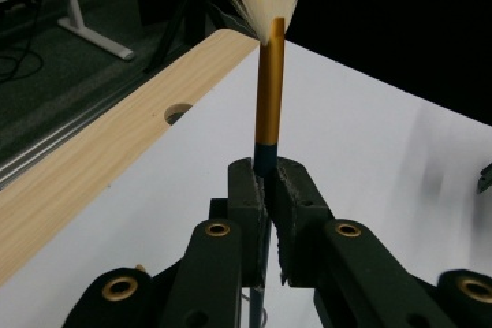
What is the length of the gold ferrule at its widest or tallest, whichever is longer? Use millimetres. 36 mm.
